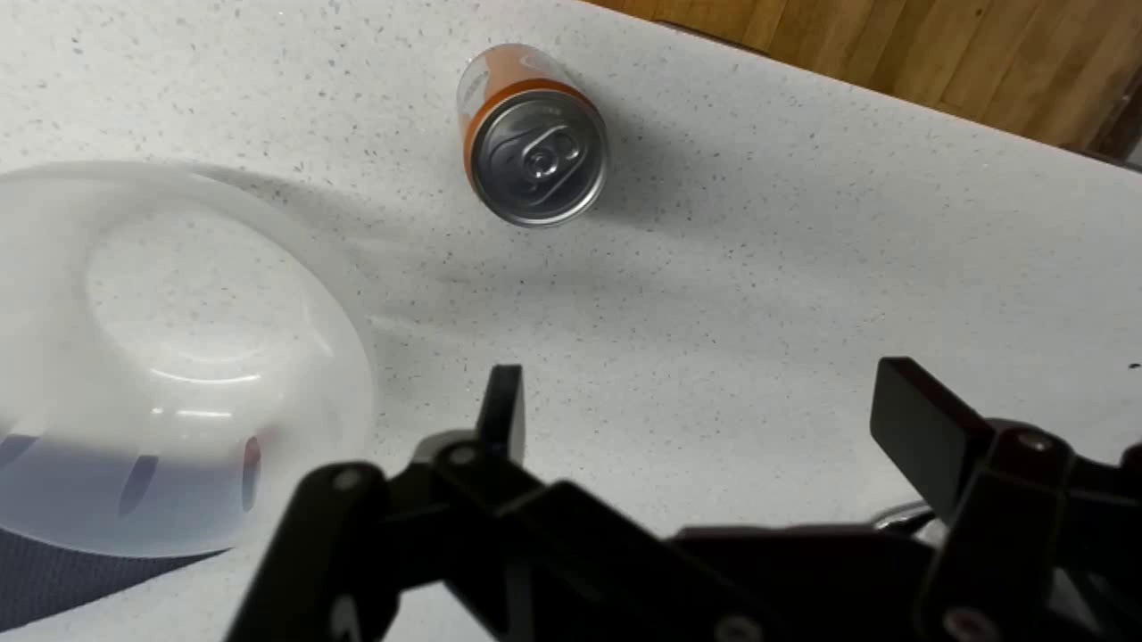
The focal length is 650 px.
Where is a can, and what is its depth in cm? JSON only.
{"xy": [533, 130], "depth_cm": 23.4}
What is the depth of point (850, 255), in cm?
40.8
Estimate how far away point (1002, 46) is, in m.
1.253
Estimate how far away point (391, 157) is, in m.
0.334
